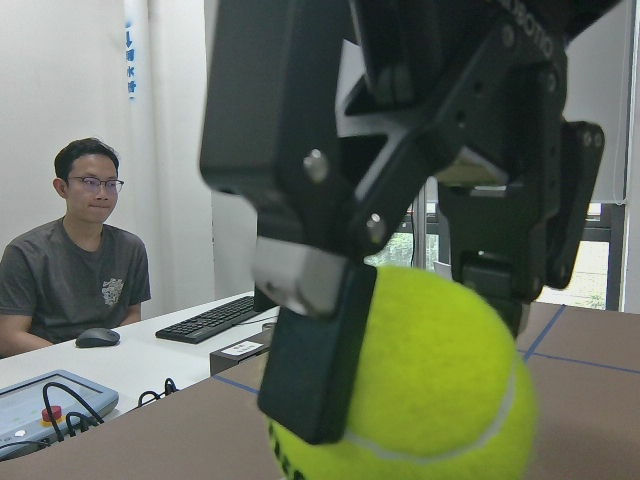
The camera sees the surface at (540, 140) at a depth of 13.9 centimetres.
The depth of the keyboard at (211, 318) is 135.9 centimetres.
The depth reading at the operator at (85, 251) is 150.0 centimetres.
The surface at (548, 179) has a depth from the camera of 14.4 centimetres.
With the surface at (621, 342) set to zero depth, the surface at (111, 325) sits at 67.5 centimetres.
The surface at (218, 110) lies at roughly 9.3 centimetres from the camera.
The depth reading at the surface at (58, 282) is 142.4 centimetres.
